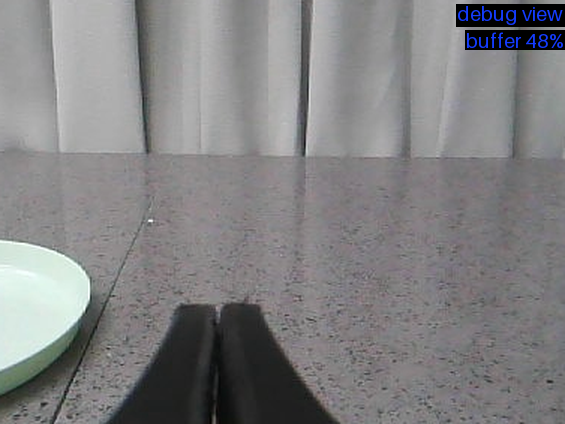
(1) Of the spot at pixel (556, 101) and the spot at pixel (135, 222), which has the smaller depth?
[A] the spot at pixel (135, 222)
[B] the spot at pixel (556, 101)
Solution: [A]
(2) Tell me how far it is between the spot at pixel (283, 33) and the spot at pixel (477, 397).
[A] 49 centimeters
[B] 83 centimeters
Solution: [A]
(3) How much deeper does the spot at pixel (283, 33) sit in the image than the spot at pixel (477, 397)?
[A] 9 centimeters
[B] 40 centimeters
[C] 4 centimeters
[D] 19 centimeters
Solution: [B]
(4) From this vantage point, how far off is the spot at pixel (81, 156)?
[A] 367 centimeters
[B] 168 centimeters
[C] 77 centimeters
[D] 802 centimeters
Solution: [C]
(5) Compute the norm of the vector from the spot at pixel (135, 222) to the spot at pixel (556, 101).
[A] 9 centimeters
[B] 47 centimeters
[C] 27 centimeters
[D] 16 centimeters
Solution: [B]
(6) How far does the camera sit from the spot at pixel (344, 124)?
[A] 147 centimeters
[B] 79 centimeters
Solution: [B]
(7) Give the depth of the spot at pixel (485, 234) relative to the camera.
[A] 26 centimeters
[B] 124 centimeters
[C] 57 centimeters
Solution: [C]
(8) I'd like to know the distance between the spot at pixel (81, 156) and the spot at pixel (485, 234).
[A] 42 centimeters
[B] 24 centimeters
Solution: [A]
